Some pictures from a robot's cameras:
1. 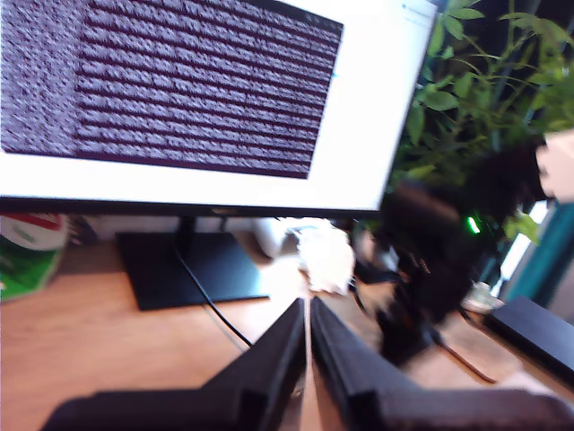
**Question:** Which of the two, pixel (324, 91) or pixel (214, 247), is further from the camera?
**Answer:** Pixel (214, 247)

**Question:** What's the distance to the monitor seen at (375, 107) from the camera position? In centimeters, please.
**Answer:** Around 58.4 cm

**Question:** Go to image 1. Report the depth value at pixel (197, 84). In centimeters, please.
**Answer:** Around 44.5 cm

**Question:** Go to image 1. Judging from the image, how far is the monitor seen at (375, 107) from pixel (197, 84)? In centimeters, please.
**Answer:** Around 26.3 cm

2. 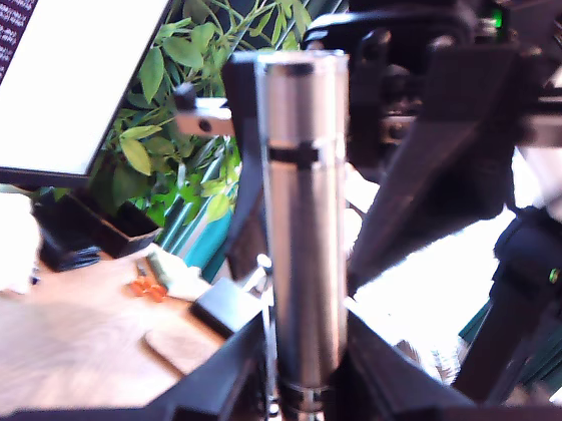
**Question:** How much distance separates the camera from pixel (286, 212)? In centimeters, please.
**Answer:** Around 8.7 cm

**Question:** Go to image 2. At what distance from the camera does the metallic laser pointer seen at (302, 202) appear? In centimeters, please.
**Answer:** Around 8.6 cm

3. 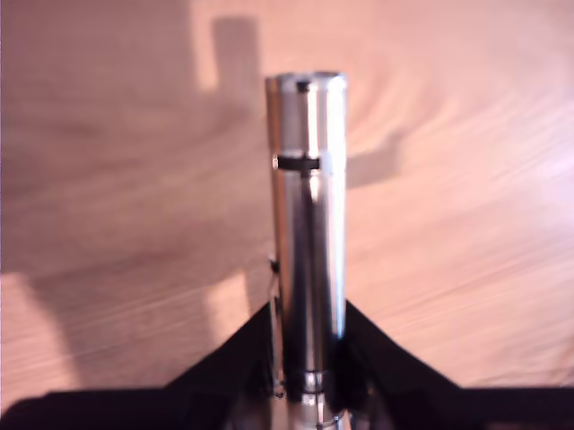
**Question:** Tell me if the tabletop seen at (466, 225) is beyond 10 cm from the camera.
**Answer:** Yes

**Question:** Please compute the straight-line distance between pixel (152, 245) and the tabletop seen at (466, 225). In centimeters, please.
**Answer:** Around 15.4 cm

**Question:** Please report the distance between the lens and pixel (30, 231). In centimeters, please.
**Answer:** Around 14.5 cm

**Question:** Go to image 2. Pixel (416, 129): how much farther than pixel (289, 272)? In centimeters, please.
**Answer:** Around 7.8 cm

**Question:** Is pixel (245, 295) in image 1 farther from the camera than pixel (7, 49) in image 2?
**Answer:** Yes

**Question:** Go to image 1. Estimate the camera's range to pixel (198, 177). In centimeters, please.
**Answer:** Around 48.8 cm

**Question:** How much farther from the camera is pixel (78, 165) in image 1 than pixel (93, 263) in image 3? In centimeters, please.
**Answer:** 26.9 cm

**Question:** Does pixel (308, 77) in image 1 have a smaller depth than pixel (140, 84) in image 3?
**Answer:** No

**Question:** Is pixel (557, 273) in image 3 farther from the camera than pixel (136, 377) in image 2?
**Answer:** No

